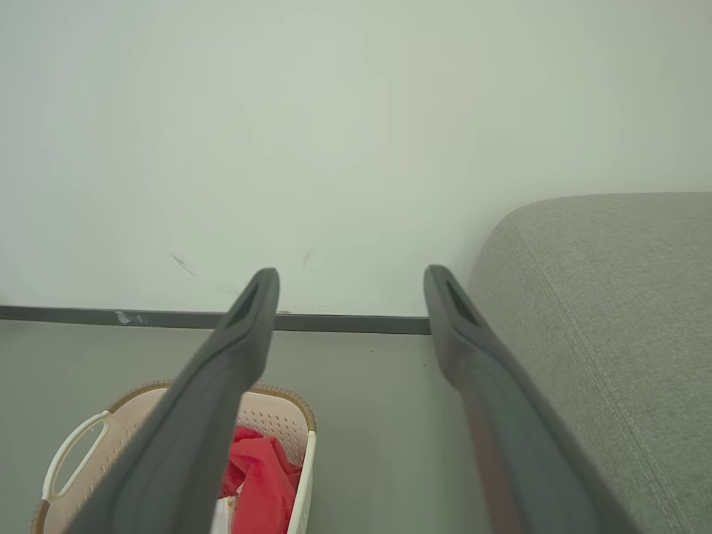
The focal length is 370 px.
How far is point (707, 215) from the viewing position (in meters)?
0.384

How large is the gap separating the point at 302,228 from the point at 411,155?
0.218 m

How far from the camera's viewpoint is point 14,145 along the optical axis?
57.6 centimetres

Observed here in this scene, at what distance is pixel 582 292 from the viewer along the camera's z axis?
1.073 ft

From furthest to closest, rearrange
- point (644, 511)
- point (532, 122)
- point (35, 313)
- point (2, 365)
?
point (35, 313) > point (2, 365) > point (532, 122) > point (644, 511)

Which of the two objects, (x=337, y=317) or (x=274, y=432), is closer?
(x=274, y=432)

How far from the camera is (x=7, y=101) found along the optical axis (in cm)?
53.2

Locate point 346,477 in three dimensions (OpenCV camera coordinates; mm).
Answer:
(-13, 306, 528)

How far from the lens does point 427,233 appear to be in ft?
2.000

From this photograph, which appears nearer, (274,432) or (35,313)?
(274,432)

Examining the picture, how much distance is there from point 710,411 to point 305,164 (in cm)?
50.9

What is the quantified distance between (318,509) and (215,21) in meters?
0.669

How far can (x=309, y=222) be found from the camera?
0.619 m

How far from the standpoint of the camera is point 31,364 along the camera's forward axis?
716 mm

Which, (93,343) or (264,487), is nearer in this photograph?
(264,487)

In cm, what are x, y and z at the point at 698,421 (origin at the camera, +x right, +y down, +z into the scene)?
(20.4, 9.2, 22.0)

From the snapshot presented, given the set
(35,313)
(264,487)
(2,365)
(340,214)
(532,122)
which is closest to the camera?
(264,487)

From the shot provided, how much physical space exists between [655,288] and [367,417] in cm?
44.3

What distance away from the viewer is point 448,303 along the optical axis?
8.6cm

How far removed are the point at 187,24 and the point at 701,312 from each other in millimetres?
624

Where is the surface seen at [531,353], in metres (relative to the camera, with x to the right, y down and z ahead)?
(0.160, 0.079, 0.341)

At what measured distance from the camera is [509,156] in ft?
1.711

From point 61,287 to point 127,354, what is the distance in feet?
0.748
